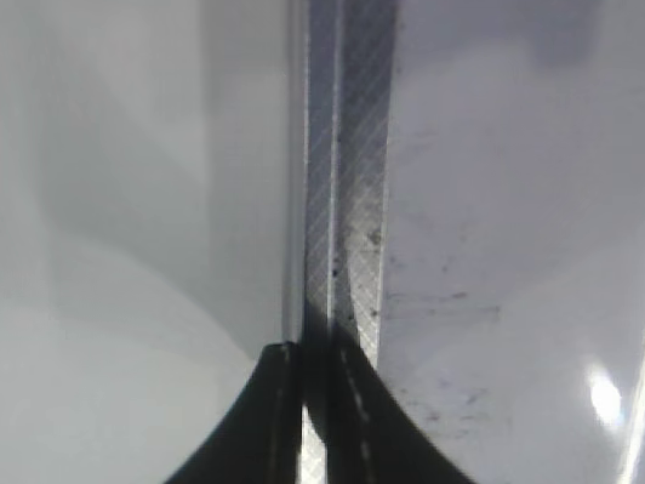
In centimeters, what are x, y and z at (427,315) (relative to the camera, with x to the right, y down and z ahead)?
(2.1, 1.5, 12.0)

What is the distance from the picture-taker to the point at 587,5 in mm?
105

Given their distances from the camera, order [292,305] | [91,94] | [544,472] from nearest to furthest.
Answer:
[91,94]
[292,305]
[544,472]

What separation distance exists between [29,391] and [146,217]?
42 mm

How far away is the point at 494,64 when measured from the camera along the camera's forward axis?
0.106m

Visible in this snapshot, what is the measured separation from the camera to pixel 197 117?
102 mm

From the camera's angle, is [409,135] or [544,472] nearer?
[409,135]

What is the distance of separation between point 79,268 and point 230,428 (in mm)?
44

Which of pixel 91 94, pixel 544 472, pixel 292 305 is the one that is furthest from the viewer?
pixel 544 472

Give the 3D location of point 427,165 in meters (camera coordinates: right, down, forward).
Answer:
(0.019, -0.014, 0.110)

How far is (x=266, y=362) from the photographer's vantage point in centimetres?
10.8

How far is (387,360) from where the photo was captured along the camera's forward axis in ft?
0.401

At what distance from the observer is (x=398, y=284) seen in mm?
117

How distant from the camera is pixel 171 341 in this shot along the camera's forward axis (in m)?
0.115

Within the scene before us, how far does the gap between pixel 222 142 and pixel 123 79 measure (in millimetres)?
19

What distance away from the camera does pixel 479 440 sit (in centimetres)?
13.3

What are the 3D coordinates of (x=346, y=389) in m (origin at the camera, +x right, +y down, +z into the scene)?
(0.004, 0.024, 0.097)

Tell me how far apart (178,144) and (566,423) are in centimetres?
10.2

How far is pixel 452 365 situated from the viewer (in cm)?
12.5

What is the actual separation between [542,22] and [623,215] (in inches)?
1.64

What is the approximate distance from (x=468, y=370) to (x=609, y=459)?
0.145 feet

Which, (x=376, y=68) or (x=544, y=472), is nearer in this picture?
(x=376, y=68)
